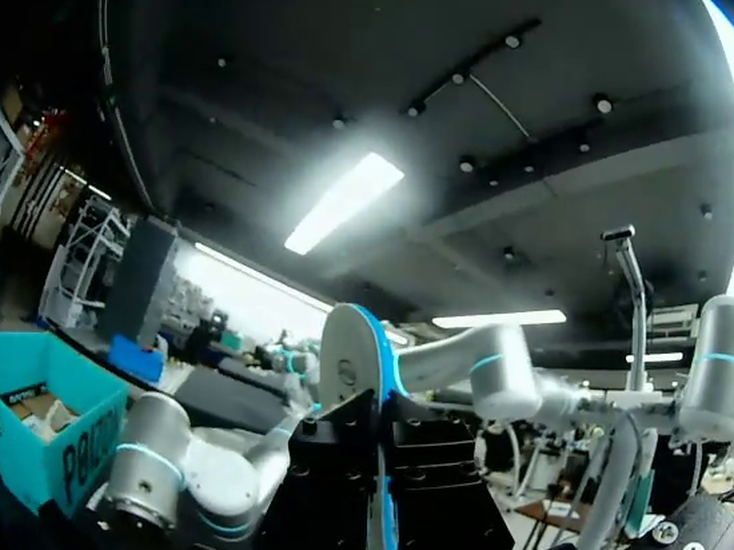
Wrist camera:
The nearer to the camera, of the spot at pixel (514,200) and the spot at pixel (421,275), is the spot at pixel (514,200).
The spot at pixel (405,285) and the spot at pixel (344,88) are 3.00 metres apart.
In this image, the depth of the spot at pixel (407,309) is roughly 4.94 metres.
The spot at pixel (537,353) is at a depth of 4.69 metres.
Checking the spot at pixel (216,238) against the spot at pixel (344,88), the farther from the camera turns out to be the spot at pixel (216,238).
The distance from the camera to the spot at pixel (405,285) comes out to 4.22 metres.
